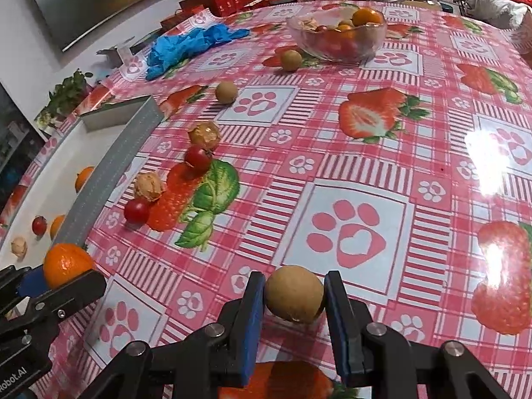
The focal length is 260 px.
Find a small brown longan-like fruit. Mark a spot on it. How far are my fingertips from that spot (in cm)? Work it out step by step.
Where the fingertips would meet: pixel (295, 286), depth ≈ 12.9 cm
Small brown longan-like fruit: pixel (294, 294), depth ≈ 10.4 cm
Forward = object depth - fingertip depth = 10.4 - 12.9 = -2.5 cm
Right of the fingertips ≈ 0.0 cm
Down from the fingertips ≈ -0.4 cm
Total distance = √(forward² + right² + down²) = √((-2.5)² + 0.0² + (-0.4)²) = 2.5 cm
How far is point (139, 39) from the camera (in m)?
1.520
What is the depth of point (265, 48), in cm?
34.5
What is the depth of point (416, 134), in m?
0.193
